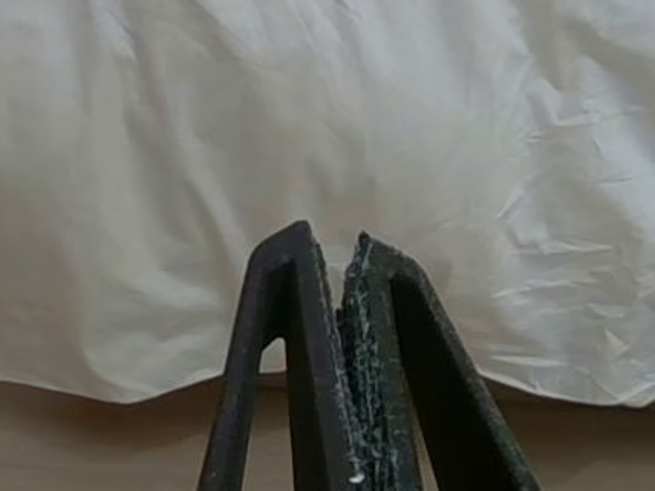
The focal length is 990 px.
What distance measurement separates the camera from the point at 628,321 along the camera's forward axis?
0.766m

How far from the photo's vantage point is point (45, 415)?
101.2 cm

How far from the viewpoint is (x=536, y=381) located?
2.652 ft

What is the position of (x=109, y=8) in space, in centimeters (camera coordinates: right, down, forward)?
(-16.3, -17.6, 73.5)

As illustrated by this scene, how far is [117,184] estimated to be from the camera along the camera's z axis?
2.538 feet

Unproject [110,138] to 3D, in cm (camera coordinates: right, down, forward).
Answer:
(-16.9, -8.3, 76.2)

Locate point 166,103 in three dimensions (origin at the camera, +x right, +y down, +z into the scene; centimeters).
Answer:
(-12.3, -10.7, 74.7)

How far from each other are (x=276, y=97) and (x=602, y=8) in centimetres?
23.4

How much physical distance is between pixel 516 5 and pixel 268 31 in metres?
0.174

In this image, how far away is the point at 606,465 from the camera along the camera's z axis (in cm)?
97.8

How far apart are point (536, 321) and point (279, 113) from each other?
259 mm

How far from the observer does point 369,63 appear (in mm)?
712

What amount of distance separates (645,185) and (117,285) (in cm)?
41.7

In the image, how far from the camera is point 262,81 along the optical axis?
719 mm

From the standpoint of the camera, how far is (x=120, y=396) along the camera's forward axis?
2.773 ft

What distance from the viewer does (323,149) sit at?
72.7cm

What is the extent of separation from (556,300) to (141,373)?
35.2 centimetres
